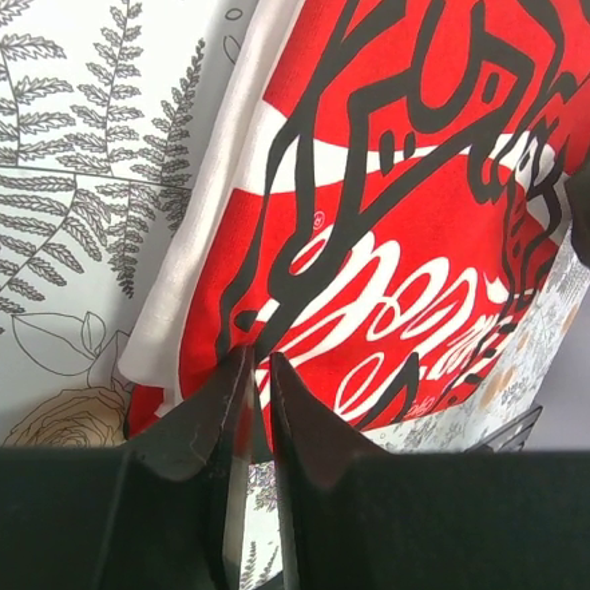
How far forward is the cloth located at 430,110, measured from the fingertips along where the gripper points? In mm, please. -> Approximately 62mm.
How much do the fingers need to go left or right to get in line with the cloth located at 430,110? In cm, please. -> Close to 5.2cm right.
